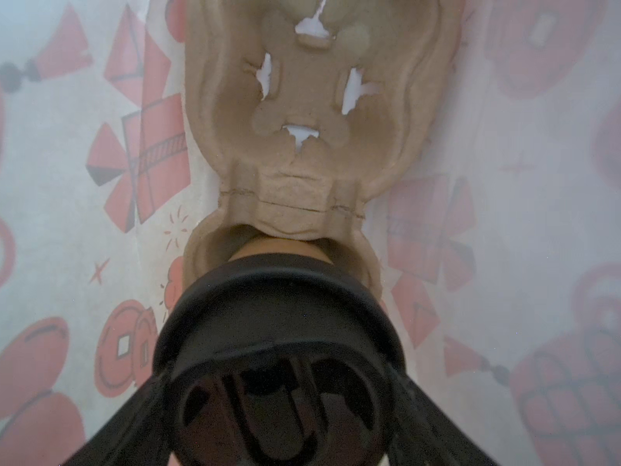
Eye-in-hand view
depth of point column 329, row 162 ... 12.8 centimetres.
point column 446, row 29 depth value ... 11.5 centimetres.
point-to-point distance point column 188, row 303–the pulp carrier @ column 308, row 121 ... 9.8 centimetres.
